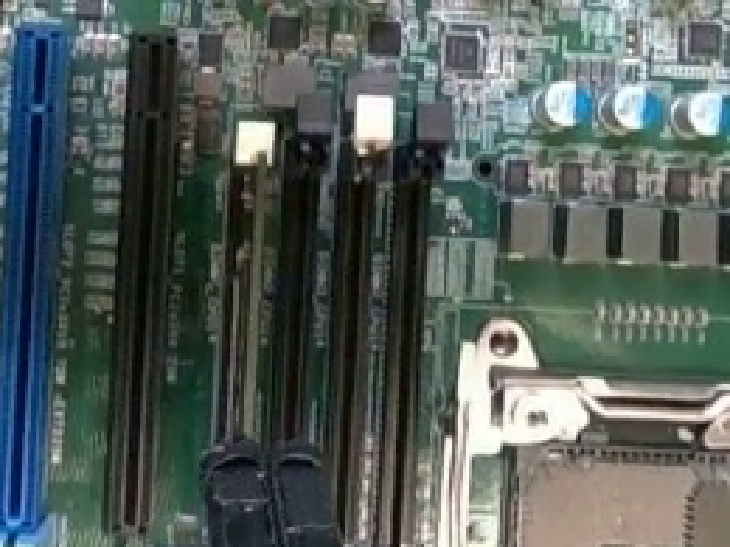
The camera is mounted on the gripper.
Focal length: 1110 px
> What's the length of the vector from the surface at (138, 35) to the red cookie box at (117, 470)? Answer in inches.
No red cookie box in view.
> How far apart, point to point, are the surface at (433, 122) and the processor socket at (655, 500)? Answer in inches.
3.3 in.
> If I'm looking through this camera, how far away is the surface at (214, 374)? Answer in inches.
8.1 in.
